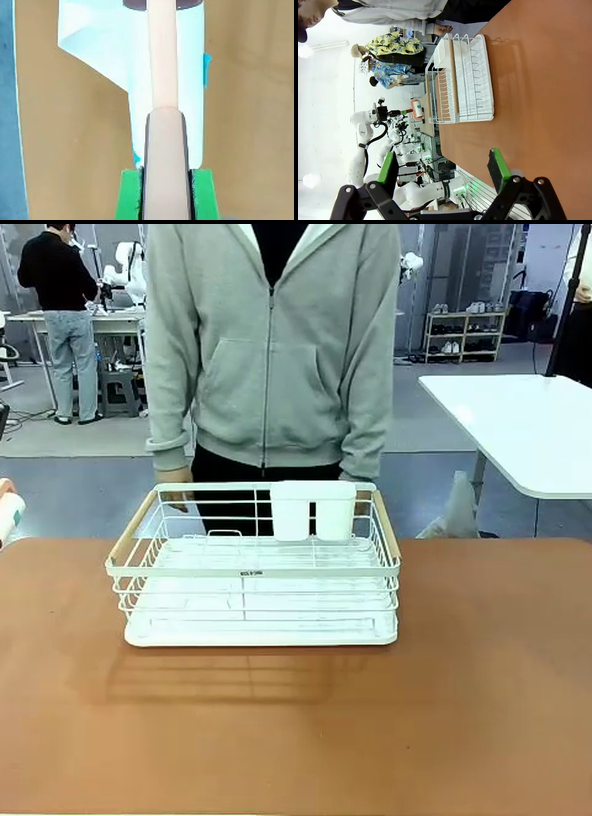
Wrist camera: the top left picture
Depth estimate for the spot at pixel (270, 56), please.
Its depth is about 38.3 centimeters.
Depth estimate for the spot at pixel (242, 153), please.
Its depth is about 42.4 centimeters.
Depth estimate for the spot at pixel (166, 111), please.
Its depth is about 15.4 centimeters.
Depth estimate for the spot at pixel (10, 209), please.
Its depth is about 143.7 centimeters.
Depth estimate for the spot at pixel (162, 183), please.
Its depth is about 12.9 centimeters.
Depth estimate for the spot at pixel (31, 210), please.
Its depth is about 46.2 centimeters.
